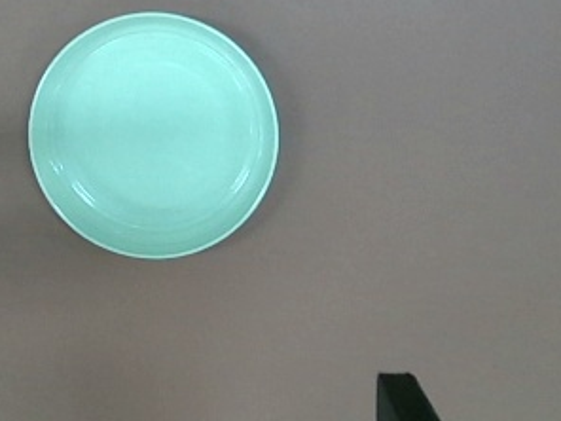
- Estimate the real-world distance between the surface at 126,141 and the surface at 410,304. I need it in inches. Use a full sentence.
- The surface at 410,304 lies at a distance from the surface at 126,141 of about 11.0 inches.
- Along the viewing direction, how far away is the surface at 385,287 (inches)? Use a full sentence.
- The image puts the surface at 385,287 at a depth of 25.5 inches.
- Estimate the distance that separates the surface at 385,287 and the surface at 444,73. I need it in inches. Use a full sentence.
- The actual distance between the surface at 385,287 and the surface at 444,73 is close to 7.4 inches.
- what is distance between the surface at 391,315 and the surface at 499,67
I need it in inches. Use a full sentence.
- The distance from the surface at 391,315 to the surface at 499,67 is 8.9 inches.
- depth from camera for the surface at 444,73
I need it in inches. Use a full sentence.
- The distance from the camera to the surface at 444,73 comes out to 23.6 inches.
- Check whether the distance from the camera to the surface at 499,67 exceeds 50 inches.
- nope
